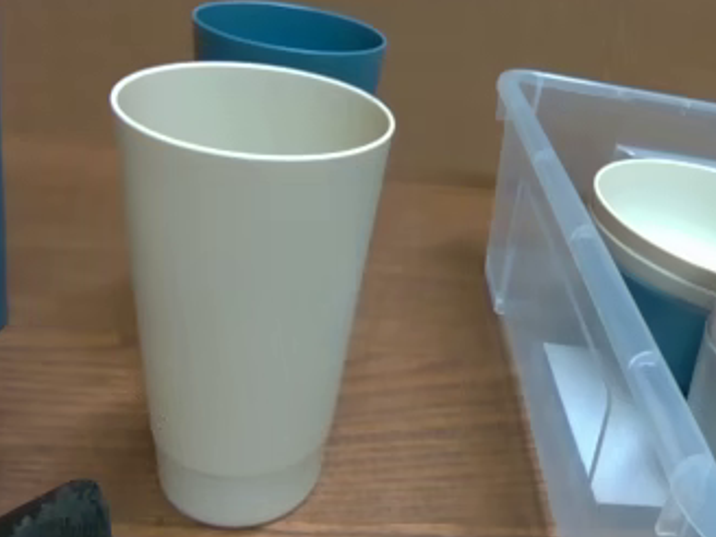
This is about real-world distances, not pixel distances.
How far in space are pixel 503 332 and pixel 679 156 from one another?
182 mm

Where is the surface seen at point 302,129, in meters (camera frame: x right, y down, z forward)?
(-0.020, -0.052, 0.274)

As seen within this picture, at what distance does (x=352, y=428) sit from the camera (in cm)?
35.2

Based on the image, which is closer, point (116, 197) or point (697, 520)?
point (697, 520)

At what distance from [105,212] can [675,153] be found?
0.393 meters

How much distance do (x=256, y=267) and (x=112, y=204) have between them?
13.07 inches

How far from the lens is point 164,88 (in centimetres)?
25.6

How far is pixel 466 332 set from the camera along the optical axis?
17.06 inches

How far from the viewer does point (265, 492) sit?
28.7 centimetres

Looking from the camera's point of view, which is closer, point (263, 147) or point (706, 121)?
point (263, 147)

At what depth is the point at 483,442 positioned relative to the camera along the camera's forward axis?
351 millimetres

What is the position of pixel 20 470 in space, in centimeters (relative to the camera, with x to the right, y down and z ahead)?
(-13.6, 8.3, 31.2)

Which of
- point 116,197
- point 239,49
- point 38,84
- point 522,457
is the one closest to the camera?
point 239,49

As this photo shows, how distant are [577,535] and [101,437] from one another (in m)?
0.210

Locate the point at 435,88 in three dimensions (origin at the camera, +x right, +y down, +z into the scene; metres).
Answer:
(0.065, -0.148, 0.580)

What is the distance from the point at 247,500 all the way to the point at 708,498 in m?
0.189

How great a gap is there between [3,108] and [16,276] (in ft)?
0.726

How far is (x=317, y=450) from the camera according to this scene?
0.298 metres

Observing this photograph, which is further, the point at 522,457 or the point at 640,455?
the point at 522,457

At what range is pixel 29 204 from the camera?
0.508 metres

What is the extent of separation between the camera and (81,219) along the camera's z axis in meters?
0.496

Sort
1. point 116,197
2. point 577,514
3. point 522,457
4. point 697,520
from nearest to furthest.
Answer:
1. point 697,520
2. point 577,514
3. point 522,457
4. point 116,197

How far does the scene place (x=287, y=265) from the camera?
225 millimetres
